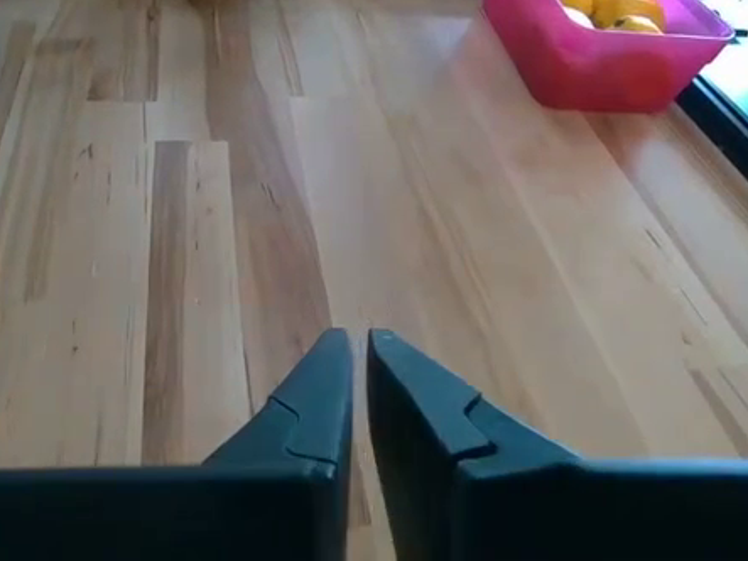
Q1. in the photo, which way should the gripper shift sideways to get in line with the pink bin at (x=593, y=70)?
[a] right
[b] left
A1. [a]

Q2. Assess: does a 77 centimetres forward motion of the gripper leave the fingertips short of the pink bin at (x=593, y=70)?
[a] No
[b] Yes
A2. [a]

